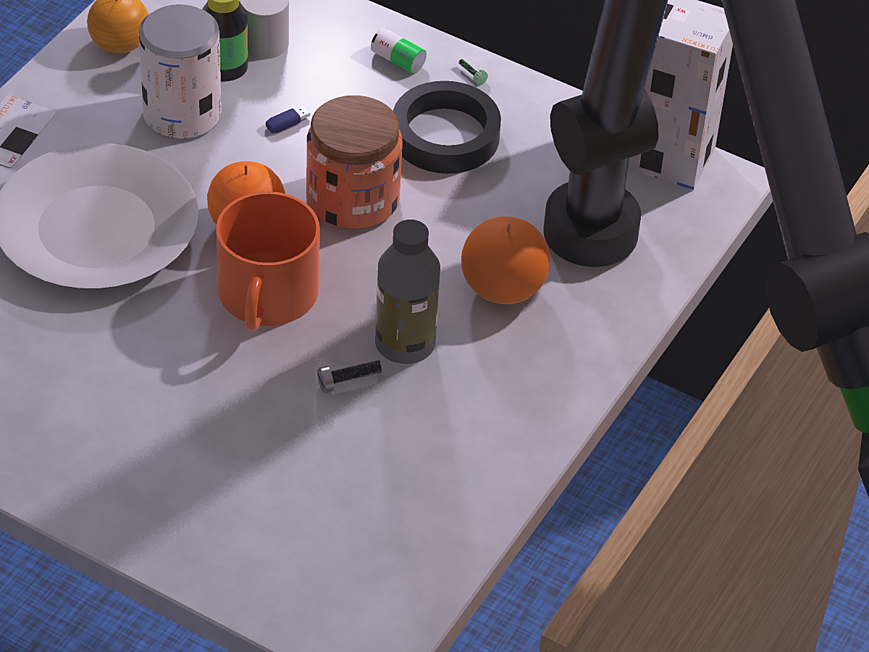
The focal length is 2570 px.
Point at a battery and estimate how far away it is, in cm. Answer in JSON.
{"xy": [398, 50], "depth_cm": 249.6}
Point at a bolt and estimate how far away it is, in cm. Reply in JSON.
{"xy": [345, 374], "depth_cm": 222.1}
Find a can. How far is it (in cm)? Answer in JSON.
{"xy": [180, 71], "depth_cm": 236.3}
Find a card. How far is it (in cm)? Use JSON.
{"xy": [19, 127], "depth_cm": 243.2}
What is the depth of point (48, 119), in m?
2.44
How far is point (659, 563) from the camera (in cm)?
195.9
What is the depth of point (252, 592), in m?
2.08
